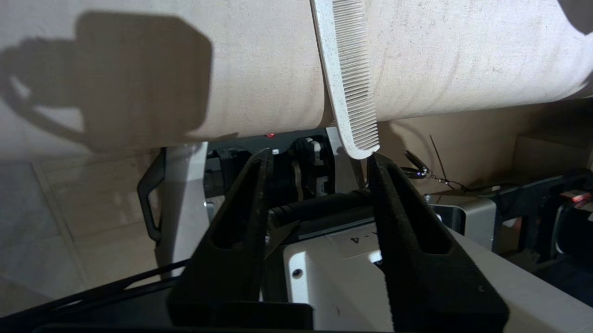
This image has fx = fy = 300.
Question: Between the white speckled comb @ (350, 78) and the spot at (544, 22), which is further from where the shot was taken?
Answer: The spot at (544, 22).

